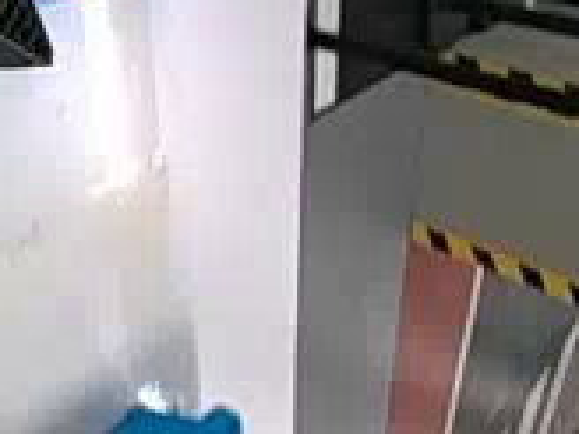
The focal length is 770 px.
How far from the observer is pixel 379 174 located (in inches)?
100.57

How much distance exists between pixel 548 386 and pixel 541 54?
471.7cm

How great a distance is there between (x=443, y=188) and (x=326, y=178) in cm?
64.0

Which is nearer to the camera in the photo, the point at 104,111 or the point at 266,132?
the point at 104,111

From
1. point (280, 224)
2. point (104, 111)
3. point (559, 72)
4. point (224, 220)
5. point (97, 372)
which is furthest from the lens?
point (559, 72)

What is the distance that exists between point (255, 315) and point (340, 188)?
172.6 centimetres

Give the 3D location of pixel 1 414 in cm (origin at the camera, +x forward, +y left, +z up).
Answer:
(46.6, 17.6, -12.2)

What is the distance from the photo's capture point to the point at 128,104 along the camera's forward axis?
0.475 m

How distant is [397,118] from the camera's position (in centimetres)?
252.5

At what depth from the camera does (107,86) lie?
0.457m

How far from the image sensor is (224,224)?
594 millimetres

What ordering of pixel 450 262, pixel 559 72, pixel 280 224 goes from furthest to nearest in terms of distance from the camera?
pixel 450 262, pixel 559 72, pixel 280 224

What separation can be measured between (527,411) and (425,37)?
464.2 cm

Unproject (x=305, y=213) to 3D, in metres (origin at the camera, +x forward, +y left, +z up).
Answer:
(2.259, -0.050, 0.007)

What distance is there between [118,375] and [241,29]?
0.257 metres

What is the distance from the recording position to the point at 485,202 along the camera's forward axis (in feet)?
8.753

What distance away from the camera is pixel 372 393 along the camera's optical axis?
322.5 cm

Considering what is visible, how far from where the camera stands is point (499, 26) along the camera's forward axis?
278.5cm

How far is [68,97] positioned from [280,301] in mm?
324

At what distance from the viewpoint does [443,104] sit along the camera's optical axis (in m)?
2.635

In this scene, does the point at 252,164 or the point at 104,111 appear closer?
the point at 104,111

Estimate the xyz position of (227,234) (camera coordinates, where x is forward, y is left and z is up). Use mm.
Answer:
(601, 47, -15)

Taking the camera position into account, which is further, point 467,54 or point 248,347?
point 467,54
